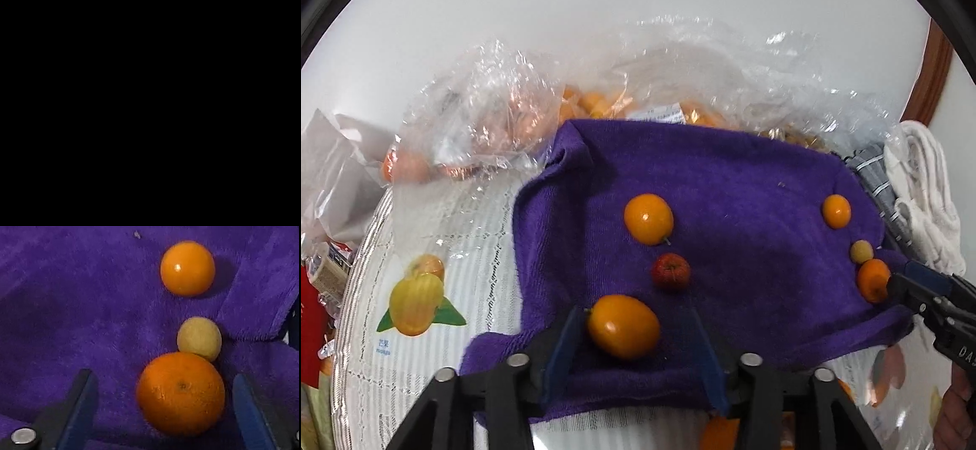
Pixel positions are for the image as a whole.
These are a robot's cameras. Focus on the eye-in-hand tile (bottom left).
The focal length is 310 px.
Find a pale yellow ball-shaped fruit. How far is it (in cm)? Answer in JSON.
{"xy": [199, 338], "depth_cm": 15.4}
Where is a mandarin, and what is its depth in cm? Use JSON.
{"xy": [181, 392], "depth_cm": 12.9}
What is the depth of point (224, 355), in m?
0.17
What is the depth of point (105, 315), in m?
0.19
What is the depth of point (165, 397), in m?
0.13
